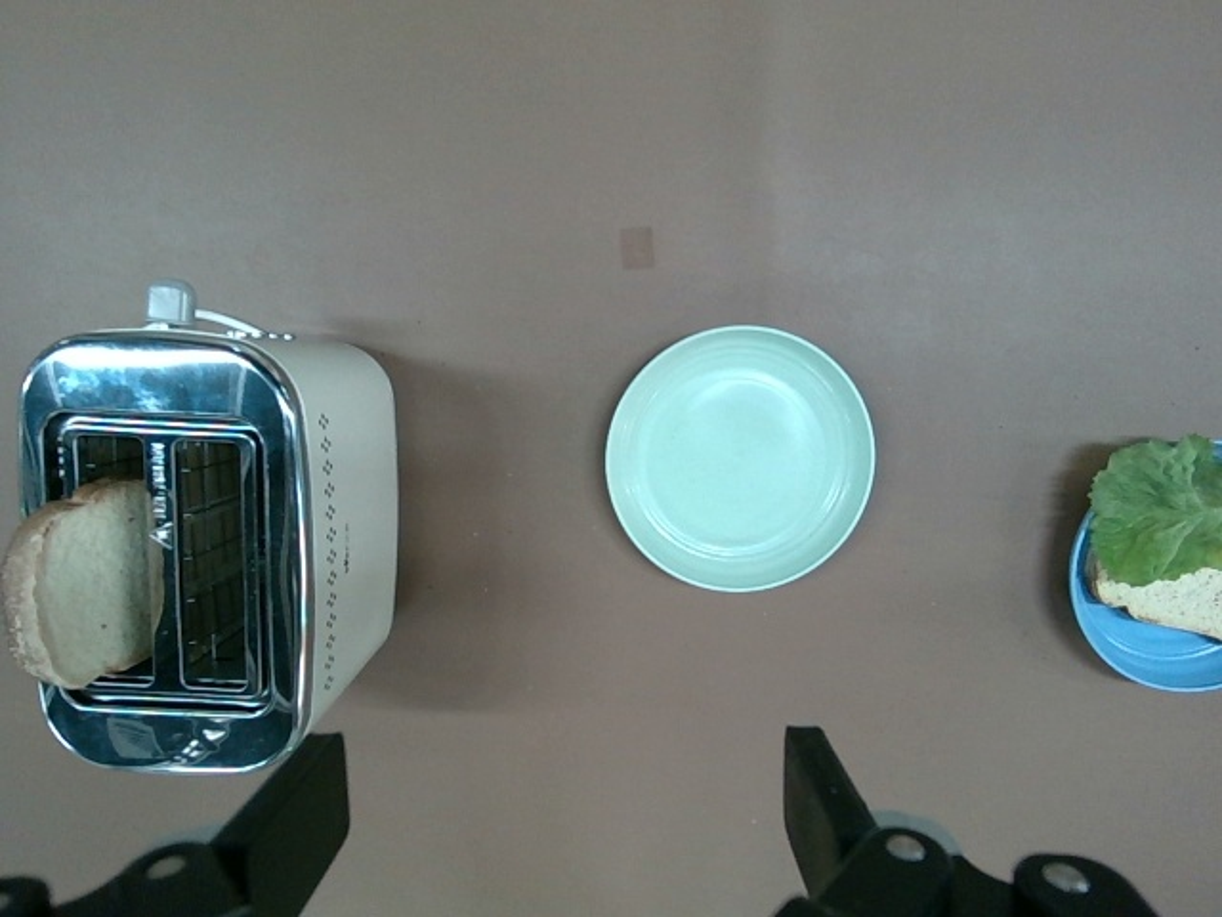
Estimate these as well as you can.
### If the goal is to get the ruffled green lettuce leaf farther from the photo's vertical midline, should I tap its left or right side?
left

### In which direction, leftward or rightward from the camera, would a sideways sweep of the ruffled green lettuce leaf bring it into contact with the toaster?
leftward

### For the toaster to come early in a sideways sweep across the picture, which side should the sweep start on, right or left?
left

